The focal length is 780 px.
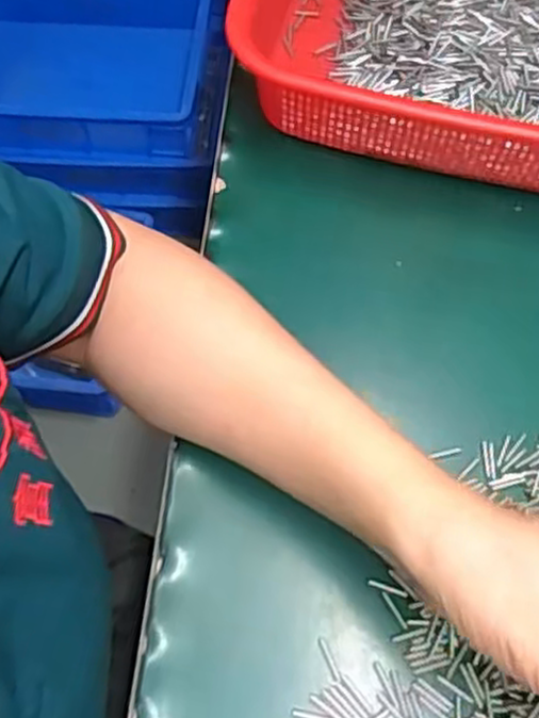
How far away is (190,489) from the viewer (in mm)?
389

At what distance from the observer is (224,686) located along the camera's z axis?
1.173 feet

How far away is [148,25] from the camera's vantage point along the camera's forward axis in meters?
1.204

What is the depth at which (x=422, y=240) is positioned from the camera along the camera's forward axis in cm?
44.1

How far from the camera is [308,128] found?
452 mm

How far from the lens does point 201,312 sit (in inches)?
13.85

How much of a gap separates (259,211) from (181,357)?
0.453 ft

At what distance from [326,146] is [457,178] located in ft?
0.266

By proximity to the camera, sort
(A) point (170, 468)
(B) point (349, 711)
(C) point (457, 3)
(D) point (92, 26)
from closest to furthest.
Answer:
(B) point (349, 711), (A) point (170, 468), (C) point (457, 3), (D) point (92, 26)

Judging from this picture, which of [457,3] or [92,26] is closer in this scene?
[457,3]

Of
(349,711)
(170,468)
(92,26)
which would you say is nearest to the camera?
(349,711)

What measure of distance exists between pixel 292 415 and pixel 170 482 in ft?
0.306

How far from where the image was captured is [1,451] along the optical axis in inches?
11.10

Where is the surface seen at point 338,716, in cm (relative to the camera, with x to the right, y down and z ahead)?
(2.8, 14.4, 35.1)

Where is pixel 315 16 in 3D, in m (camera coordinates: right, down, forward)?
(0.032, -0.238, 0.508)

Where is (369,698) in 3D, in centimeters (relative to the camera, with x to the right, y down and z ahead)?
(4.1, 13.8, 35.3)

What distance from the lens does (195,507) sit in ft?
1.268

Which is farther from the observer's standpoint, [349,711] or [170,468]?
[170,468]

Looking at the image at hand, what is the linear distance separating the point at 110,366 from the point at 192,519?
8.2 cm

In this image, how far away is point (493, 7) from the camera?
1.533 ft

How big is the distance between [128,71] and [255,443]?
1.055 metres

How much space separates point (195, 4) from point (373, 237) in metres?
0.903
